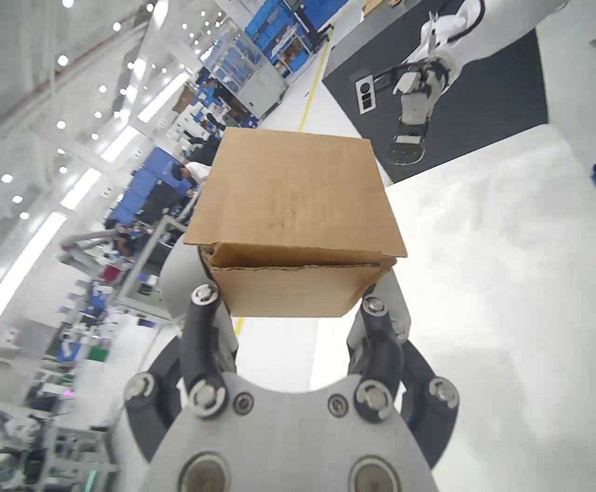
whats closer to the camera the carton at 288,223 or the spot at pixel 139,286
carton at 288,223
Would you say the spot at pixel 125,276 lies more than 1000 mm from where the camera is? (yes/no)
yes
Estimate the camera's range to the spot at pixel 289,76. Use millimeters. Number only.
6389
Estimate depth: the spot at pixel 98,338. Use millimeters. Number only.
5589
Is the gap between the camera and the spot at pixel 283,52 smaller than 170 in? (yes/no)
no
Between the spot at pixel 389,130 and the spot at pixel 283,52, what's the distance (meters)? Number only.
7.042
